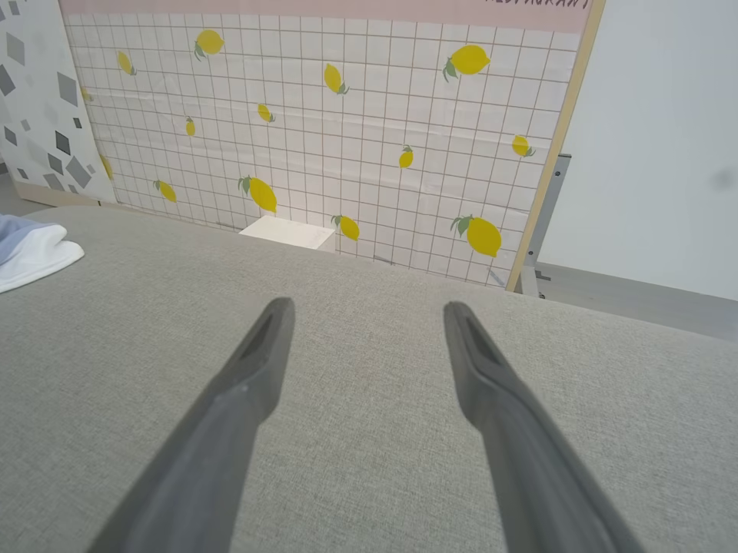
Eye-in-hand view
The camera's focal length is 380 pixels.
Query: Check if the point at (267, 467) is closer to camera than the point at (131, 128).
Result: Yep
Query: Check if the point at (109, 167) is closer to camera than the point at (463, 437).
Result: Nope
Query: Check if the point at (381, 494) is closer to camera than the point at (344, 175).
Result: Yep
